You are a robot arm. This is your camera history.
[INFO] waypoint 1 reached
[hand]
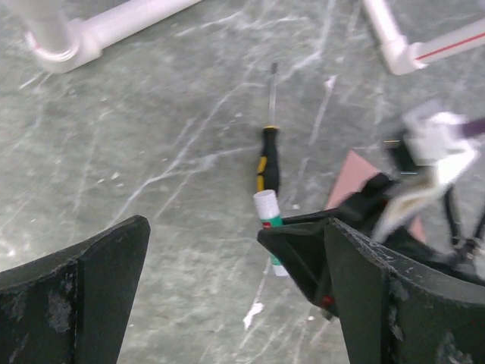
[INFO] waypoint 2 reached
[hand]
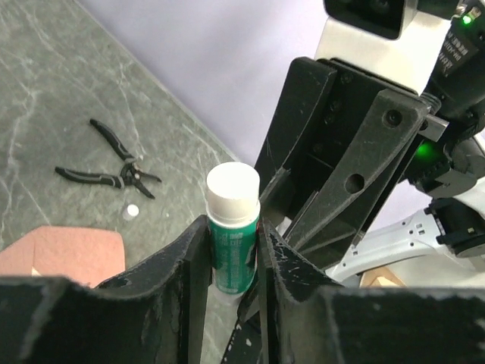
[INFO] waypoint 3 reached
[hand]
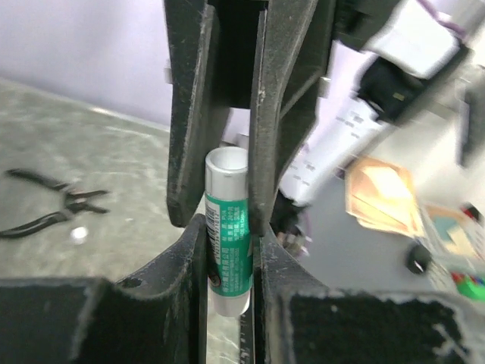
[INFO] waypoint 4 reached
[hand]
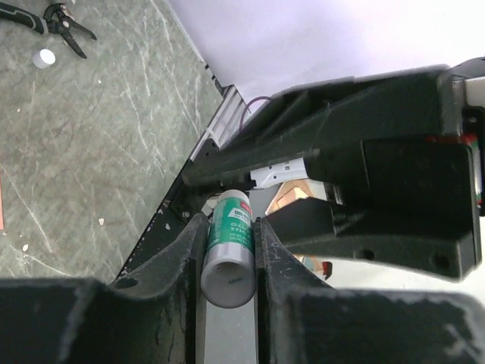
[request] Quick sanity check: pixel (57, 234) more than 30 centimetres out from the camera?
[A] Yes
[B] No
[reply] A
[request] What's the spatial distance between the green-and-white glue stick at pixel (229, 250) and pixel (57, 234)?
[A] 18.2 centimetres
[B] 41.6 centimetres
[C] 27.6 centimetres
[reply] B
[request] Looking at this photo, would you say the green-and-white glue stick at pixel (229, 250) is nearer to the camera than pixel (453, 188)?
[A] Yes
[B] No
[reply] A
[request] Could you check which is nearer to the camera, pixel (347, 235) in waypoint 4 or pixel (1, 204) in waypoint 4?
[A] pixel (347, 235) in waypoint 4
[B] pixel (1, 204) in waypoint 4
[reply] A
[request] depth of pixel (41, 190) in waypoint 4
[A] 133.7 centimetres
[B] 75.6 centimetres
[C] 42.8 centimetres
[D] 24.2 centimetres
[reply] C
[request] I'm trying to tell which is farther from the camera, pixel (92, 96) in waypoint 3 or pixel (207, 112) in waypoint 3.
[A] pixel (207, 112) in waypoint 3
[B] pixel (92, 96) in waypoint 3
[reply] B
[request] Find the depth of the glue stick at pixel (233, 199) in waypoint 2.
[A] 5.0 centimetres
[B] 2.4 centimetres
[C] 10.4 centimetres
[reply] C
